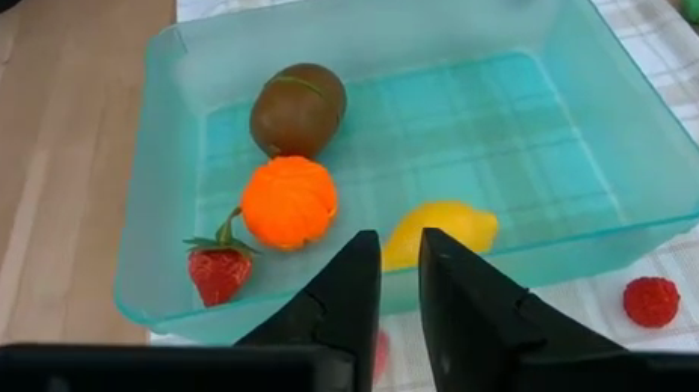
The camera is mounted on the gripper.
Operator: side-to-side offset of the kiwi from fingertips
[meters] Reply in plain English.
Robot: The horizontal offset in the image from the tool tip to the kiwi is 0.043 meters to the left.
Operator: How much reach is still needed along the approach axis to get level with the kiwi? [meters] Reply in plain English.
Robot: The approach-axis offset between the TCP and the kiwi is 0.176 meters.
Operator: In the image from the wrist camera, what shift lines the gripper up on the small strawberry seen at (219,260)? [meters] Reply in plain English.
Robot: To aim the arm at the small strawberry seen at (219,260), jog it 0.079 meters to the left and 0.074 meters down.
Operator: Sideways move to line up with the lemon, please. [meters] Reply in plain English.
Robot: Centering the tool tip on the lemon calls for a sideways translation of 0.042 meters to the right.
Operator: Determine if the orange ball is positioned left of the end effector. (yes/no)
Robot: Yes.
